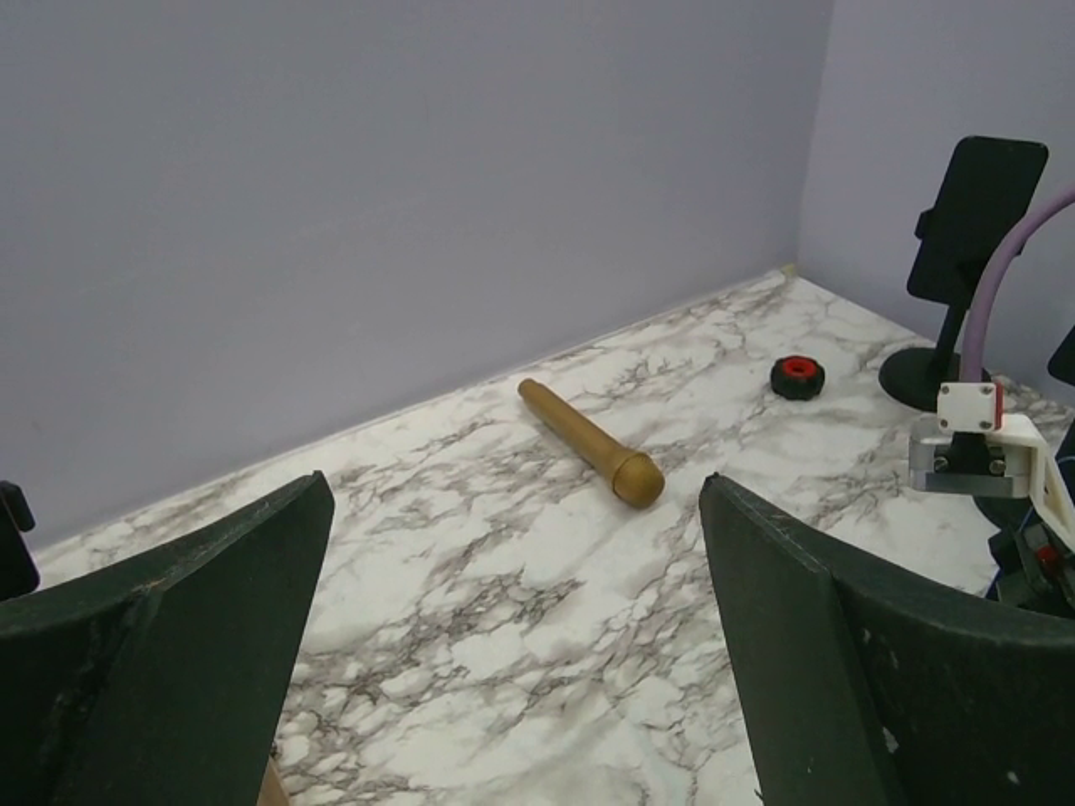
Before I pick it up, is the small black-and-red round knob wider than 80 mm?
no

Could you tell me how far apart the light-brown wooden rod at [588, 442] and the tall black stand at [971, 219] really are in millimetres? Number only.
404

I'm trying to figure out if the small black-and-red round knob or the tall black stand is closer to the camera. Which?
tall black stand

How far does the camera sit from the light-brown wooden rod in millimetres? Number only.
671

